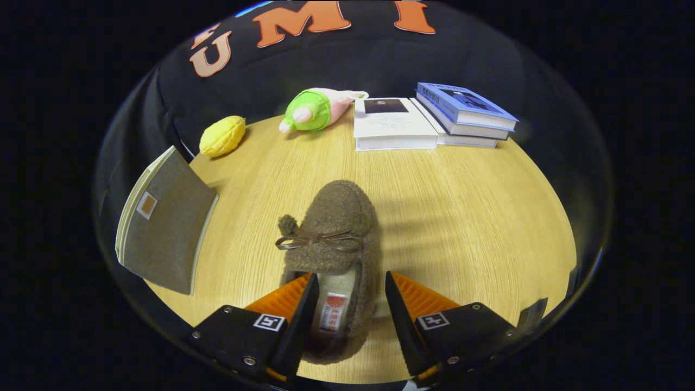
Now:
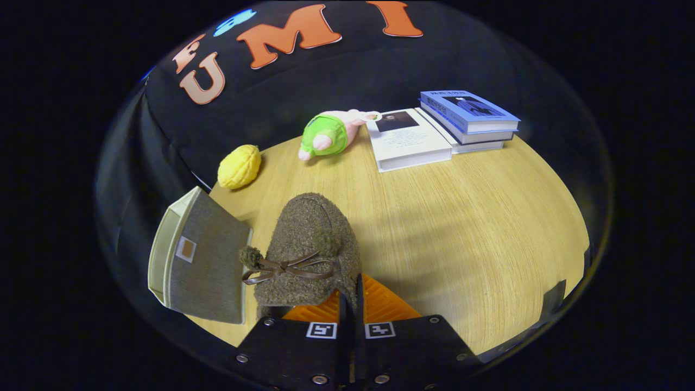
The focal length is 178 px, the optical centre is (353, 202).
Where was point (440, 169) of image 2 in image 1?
[422, 156]
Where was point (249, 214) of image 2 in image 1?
[220, 181]
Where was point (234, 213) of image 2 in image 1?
[207, 179]
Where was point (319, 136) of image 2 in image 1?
[300, 109]
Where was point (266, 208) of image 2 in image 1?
[237, 176]
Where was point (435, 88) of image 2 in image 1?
[434, 81]
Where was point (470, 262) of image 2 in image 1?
[439, 258]
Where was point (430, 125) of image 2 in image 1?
[419, 113]
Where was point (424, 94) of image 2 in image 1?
[421, 85]
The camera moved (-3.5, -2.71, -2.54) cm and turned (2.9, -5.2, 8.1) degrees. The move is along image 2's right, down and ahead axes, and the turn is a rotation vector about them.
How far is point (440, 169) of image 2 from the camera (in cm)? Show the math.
Match in image 1: (422, 156)
Lens distortion: too large to triangulate
Estimated depth ≈ 32.9 cm
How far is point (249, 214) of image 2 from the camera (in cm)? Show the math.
Match in image 1: (220, 181)
Lens distortion: too large to triangulate
Estimated depth ≈ 40.9 cm
